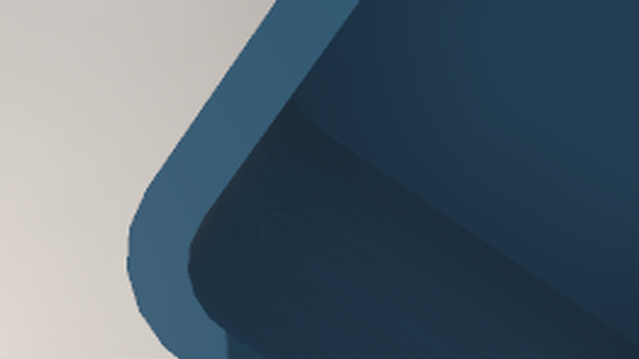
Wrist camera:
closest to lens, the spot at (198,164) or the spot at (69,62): The spot at (198,164)
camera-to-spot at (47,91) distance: 21.6 centimeters
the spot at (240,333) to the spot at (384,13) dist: 8.4 centimeters
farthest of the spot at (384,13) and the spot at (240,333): The spot at (384,13)
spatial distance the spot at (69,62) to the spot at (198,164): 9.7 centimeters
